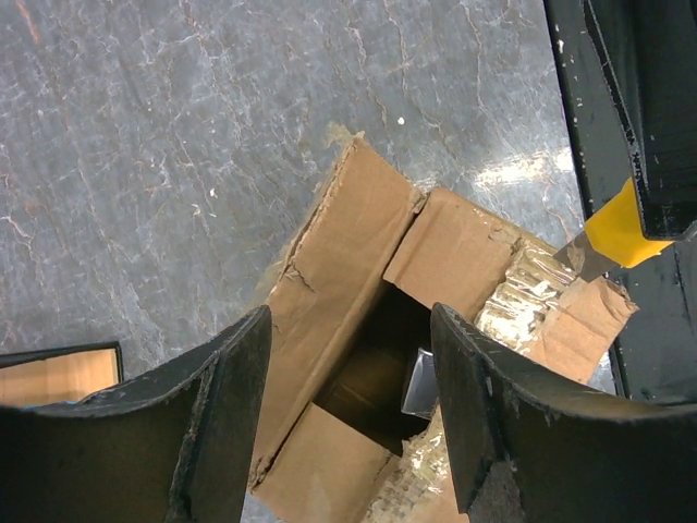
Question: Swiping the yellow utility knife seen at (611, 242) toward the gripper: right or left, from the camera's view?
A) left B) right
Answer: A

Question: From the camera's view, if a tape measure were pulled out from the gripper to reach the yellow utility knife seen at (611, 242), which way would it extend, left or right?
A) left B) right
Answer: B

